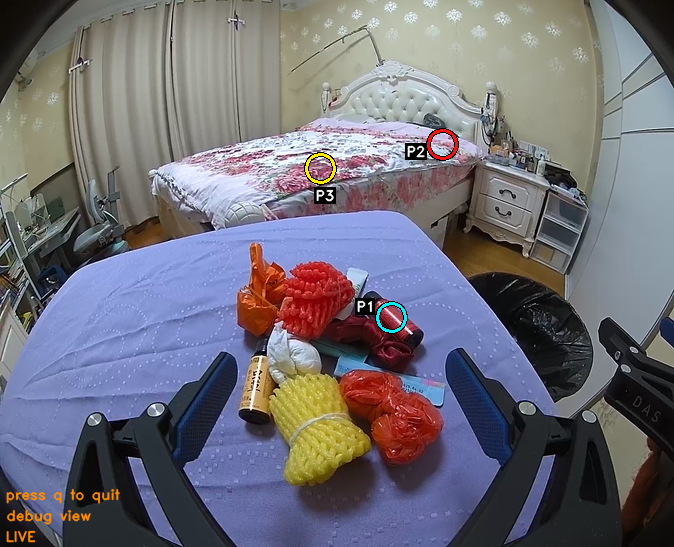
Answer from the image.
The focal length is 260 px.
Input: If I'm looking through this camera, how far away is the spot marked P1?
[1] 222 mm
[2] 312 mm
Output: [1] 222 mm
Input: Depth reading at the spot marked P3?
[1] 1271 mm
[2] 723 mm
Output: [2] 723 mm
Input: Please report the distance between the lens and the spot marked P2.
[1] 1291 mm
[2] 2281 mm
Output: [1] 1291 mm
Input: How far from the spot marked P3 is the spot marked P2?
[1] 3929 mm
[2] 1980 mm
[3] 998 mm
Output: [3] 998 mm
